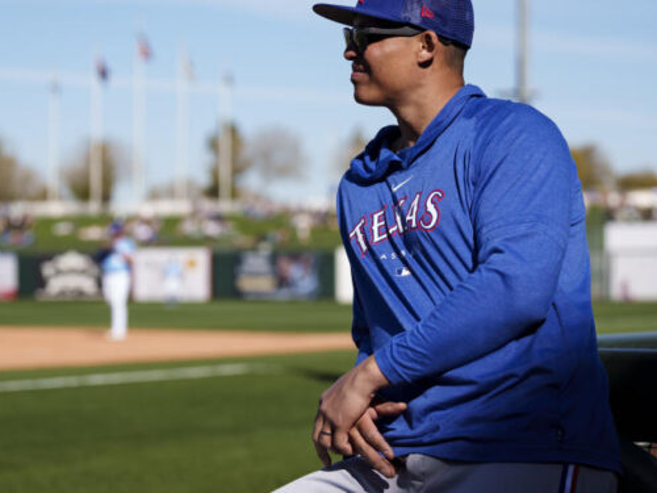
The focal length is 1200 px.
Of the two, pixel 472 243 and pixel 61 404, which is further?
pixel 61 404

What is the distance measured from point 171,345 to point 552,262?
1809 cm

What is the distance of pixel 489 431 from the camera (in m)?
2.24

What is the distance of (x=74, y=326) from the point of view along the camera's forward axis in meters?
25.4

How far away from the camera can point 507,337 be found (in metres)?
2.19

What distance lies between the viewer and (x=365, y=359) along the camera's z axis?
2.37 metres

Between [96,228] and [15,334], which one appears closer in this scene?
[15,334]

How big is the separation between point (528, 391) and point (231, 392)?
1063cm

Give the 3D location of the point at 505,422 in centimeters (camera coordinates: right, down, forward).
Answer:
(33, 33, 223)

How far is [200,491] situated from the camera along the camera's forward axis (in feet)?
23.5

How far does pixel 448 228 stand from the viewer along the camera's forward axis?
2316mm

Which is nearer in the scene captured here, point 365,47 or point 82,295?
point 365,47

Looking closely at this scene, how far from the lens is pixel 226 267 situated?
3792cm

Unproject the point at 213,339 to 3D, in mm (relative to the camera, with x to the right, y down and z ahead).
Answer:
(-2052, 1665, 21356)

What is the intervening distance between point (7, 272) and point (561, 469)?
38278mm

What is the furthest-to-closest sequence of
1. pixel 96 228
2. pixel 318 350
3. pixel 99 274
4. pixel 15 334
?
pixel 96 228, pixel 99 274, pixel 15 334, pixel 318 350

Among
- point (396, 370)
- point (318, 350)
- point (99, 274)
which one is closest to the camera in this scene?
point (396, 370)

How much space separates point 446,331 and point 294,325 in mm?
23876

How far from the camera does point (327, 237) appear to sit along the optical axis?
6043 cm

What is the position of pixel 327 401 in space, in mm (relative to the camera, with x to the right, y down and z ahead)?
(-1, 307, 2376)

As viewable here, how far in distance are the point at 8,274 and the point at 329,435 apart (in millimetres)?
37948

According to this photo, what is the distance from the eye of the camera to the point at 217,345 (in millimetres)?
20111

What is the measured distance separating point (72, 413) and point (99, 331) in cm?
1281
